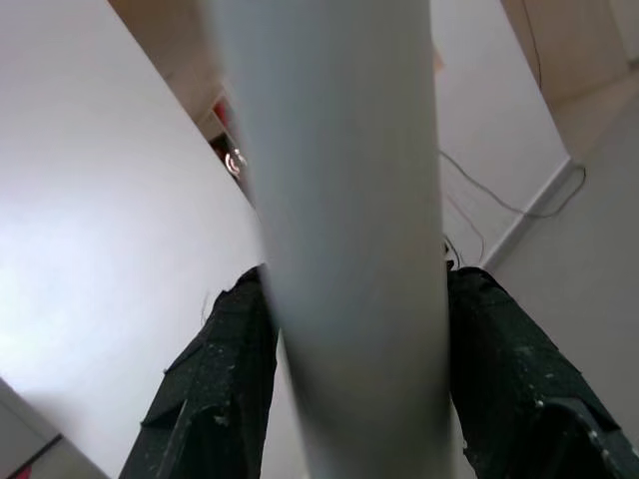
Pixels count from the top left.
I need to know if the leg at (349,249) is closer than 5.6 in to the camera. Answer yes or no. yes
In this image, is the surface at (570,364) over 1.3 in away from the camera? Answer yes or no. yes
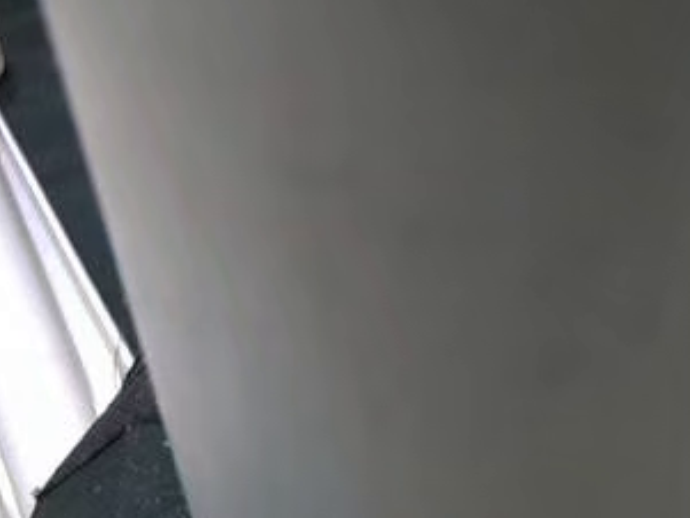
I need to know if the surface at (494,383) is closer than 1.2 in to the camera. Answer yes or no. no
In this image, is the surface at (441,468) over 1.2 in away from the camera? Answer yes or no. yes
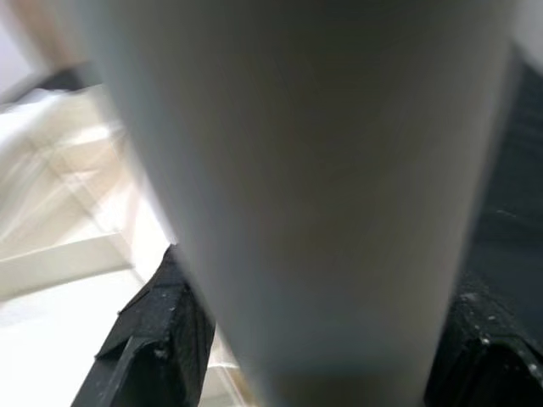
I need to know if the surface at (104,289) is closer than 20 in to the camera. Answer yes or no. yes
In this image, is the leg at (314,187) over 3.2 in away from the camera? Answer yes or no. no
